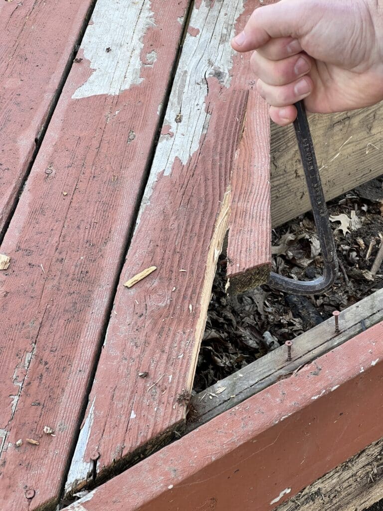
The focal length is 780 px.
Question: what is distance of the loose wood chip at column 139, row 276 to the camera
(in inches)
Answer: 44in.

Question: In this picture, how far from the camera is pixel column 84, row 56 (inches)?
Answer: 56in.

Question: What's the z-distance of pixel column 291, row 367 from the camera (inches)?
Answer: 43in.

Question: Quick check: how far is the loose wood chip at column 139, row 276 from pixel column 84, row 56 (inches)?
Answer: 20in.

Question: Guess how far pixel column 261, row 24 is from the lens. (in inches)
Answer: 39in.

Question: Estimate depth: pixel column 90, row 288. (in inches)
Answer: 44in.

Question: Please estimate how far pixel column 291, row 367 lies from pixel column 261, row 24. (in inches)
Answer: 18in.

